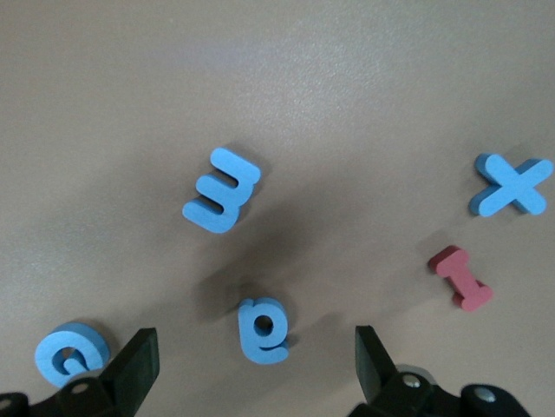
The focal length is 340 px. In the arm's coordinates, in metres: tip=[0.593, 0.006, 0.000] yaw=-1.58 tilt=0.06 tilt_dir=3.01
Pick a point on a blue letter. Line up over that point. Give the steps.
Blue letter: at (263, 329)
Spot straight below the gripper: (257, 331)
Offset right in the picture ≈ 0.003 m
Offset up in the picture ≈ -0.003 m
Picture right, in the arm's axes = (cos(yaw), sin(yaw)) = (cos(-1.58), sin(-1.58)) = (-0.009, -1.000)
Picture up, in the arm's axes = (-sin(yaw), cos(yaw)) = (1.000, -0.009)
Move = offset right * picture right + offset up * picture up = 0.003 * (-0.009, -1.000) + (-0.003) * (1.000, -0.009) = (-0.003, -0.003) m
Goal = tip + move = (0.593, 0.006) + (-0.003, -0.003) = (0.590, 0.003) m
Length of the move = sqrt((-0.003)^2 + (-0.003)^2) = 0.004 m
Lined up before moving (within 0.02 m)? 0.004 < 0.02, so yes
